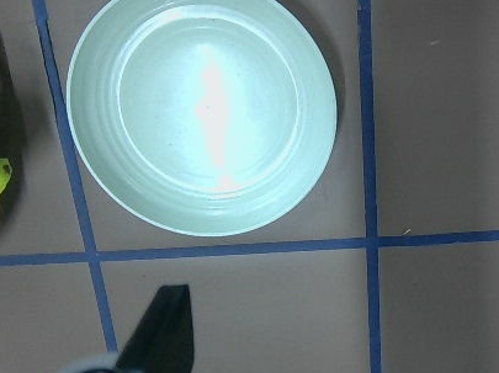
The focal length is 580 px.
(1) How far does the hand have to reach forward to get level with the mint-green plate at pixel 202,94? Roughly is fine.
Solution: 28 cm
(2) For a straight-on approach to the mint-green plate at pixel 202,94, what lateral and vertical repositioning does the gripper need first? Roughly is fine.
Solution: 11 cm left; 3 cm up
